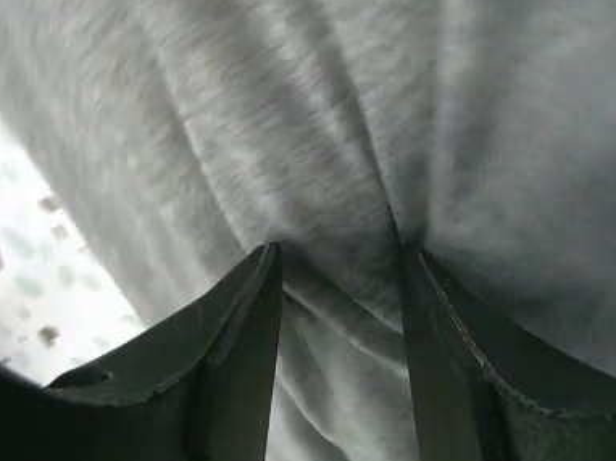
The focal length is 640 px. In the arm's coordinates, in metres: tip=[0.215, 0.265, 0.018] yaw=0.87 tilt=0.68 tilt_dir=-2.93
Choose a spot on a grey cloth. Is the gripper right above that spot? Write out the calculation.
Grey cloth: at (524, 31)
Where the gripper would land: (340, 261)
Offset right in the image ≈ 0.035 m
Offset up in the image ≈ 0.058 m
Image right, in the arm's axes = (cos(yaw), sin(yaw)) = (cos(0.87), sin(0.87)) = (0.645, 0.764)
Image up, in the arm's axes = (-sin(yaw), cos(yaw)) = (-0.764, 0.645)
Move = offset right × image right + offset up × image up = 0.035 × (0.645, 0.764) + 0.058 × (-0.764, 0.645) = (-0.022, 0.064) m
New position = tip + move = (0.215, 0.265) + (-0.022, 0.064) = (0.193, 0.329) m
Length of the move = √((-0.022)² + 0.064²) = 0.068 m
Lined up (within 0.02 m)? 0.068 ≥ 0.02, so no
